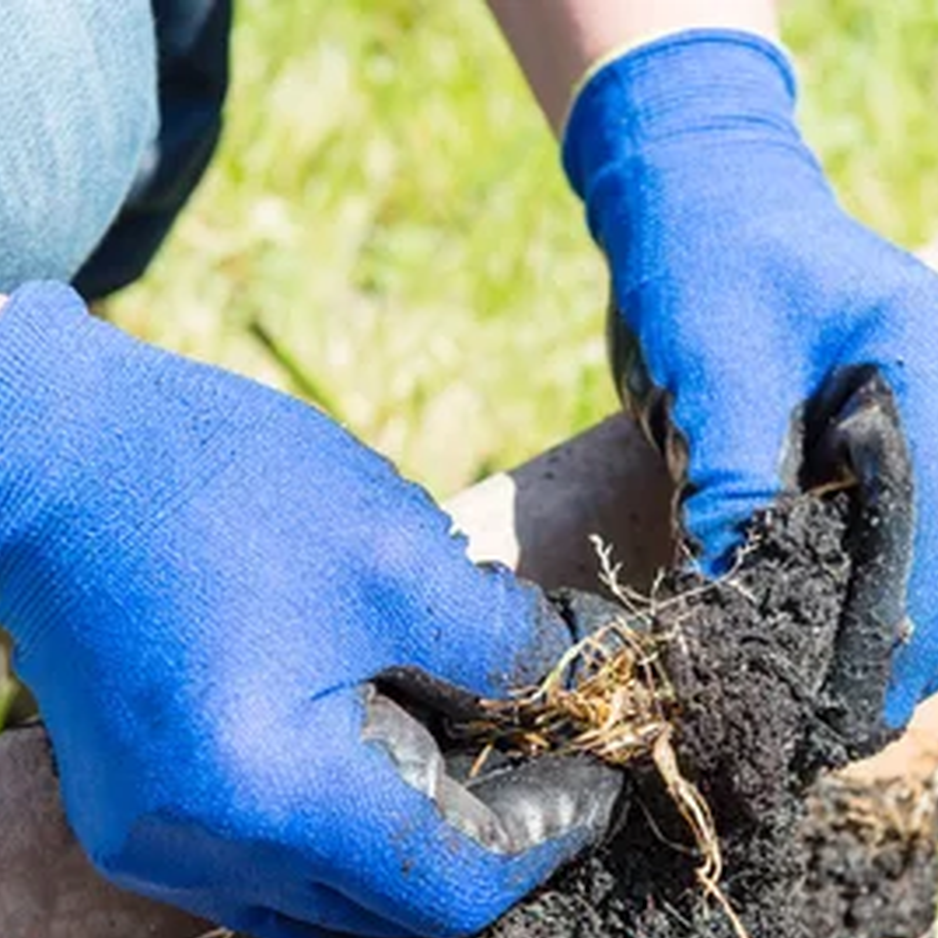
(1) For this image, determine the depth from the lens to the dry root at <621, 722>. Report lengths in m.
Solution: The camera is 0.835 meters from the dry root at <621, 722>.
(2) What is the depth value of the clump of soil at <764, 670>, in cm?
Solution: I'd say 84.4 centimeters.
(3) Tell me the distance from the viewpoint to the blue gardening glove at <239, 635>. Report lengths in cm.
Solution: I'd estimate 80.2 centimeters.
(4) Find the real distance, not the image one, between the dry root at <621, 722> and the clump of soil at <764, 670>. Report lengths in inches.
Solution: Straight line: 1.5 inches.
